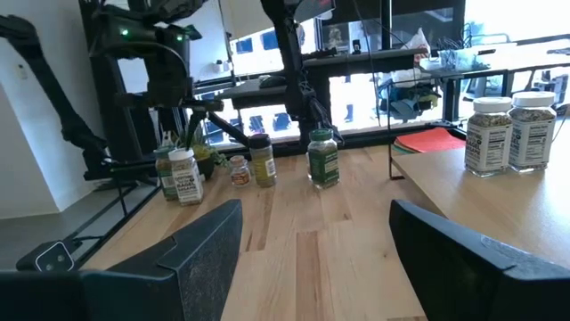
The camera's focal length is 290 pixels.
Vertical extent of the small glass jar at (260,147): 98 millimeters
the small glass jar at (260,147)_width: 43 millimeters
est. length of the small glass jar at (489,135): 111 millimeters
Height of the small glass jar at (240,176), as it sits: 55 millimeters
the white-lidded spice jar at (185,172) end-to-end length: 112 millimeters
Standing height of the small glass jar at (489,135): 149 millimeters
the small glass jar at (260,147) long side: 109 millimeters
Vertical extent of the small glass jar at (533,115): 150 millimeters
